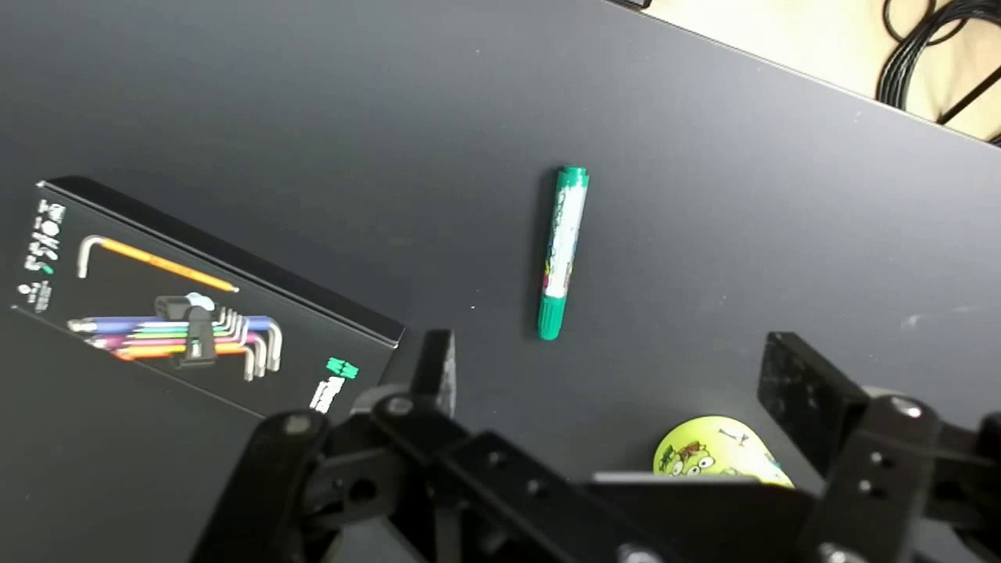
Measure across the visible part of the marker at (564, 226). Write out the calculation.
Physical size: about 11.9 cm
Opposite edges: (543, 338), (576, 166)
Size in pixels = sqrt((576 - 543)^2 + (338 - 166)^2) = 175 px
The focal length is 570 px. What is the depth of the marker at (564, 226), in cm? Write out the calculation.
Distance from the camera = focal length * physical size / size in pixels = 570 * 11.9 / 175 = 38.8 cm
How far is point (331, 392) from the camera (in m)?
0.396
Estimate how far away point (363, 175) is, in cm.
38.0
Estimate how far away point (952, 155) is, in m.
0.365
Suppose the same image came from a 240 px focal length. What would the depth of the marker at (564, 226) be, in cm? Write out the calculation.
Distance from the camera = focal length * physical size / size in pixels = 240 * 11.9 / 175 = 16.3 cm
